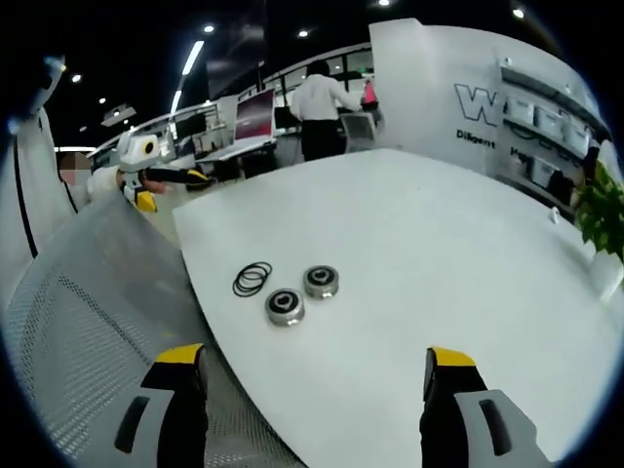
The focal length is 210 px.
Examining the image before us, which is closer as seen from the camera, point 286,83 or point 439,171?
point 439,171

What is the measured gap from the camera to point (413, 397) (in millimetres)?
128

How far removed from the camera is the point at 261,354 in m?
0.178

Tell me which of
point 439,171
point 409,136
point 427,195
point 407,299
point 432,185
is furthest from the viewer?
point 409,136

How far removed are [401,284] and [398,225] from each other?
0.491ft

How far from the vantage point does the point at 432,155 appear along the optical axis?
1809mm

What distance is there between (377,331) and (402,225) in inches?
9.01

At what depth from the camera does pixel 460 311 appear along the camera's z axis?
0.630ft

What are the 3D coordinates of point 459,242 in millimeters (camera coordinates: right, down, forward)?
(258, -10, 302)

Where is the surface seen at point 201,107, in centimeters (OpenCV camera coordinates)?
(-277.5, -343.6, 361.1)

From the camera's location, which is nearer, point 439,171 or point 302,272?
point 302,272

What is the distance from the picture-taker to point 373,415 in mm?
121

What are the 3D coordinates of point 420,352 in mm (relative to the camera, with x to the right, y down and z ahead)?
(103, 102, 163)

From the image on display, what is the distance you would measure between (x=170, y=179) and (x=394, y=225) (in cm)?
44.2

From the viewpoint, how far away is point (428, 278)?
9.56 inches

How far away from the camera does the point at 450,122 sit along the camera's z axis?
1.608 m

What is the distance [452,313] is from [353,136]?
2025mm

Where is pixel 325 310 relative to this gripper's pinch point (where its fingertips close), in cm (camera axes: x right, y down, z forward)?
(0.7, 0.7, 9.4)

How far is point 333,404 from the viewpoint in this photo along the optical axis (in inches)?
5.31

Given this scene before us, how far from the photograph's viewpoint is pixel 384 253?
0.962ft

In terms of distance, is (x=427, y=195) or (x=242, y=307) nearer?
(x=242, y=307)

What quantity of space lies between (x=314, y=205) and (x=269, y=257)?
19.2cm

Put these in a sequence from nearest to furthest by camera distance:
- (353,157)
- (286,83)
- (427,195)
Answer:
(427,195) < (353,157) < (286,83)

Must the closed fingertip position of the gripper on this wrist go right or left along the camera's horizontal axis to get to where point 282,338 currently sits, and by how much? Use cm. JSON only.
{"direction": "left", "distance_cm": 3.7}

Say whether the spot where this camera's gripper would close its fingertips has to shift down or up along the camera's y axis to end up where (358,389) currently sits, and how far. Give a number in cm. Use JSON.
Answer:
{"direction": "down", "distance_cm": 5.9}

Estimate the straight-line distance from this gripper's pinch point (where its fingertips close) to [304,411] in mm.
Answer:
74

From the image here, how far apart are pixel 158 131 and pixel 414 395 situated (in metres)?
5.716
